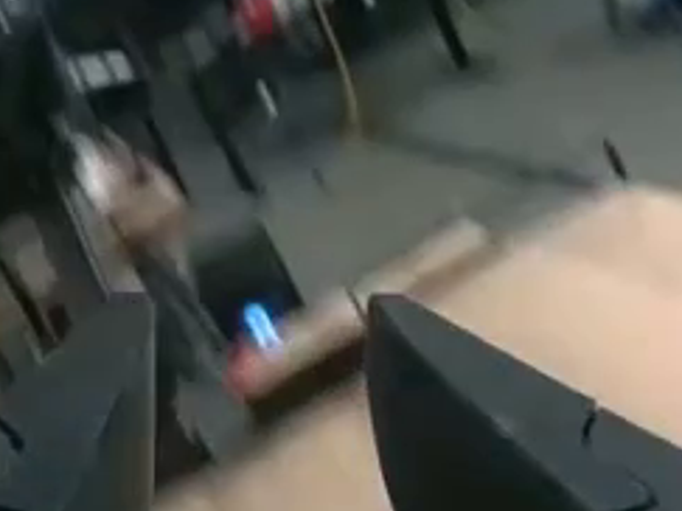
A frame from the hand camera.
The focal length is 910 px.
In camera coordinates, the spot at pixel (428,183) has a depth of 3.78 metres.
Seen from the camera, the spot at pixel (60,386) lies at a depth of 0.08 metres.
The distance between the camera and the spot at pixel (197,478) comes out to 0.83 metres.
By my estimate, the spot at pixel (627,77) is 3.89 metres from the camera.
